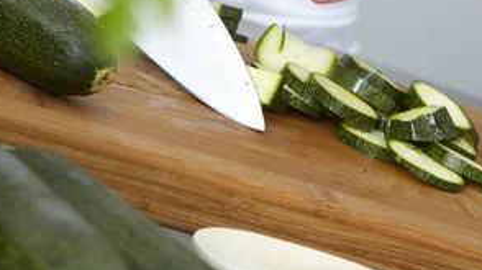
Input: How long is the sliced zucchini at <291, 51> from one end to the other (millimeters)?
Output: Around 41 mm long.
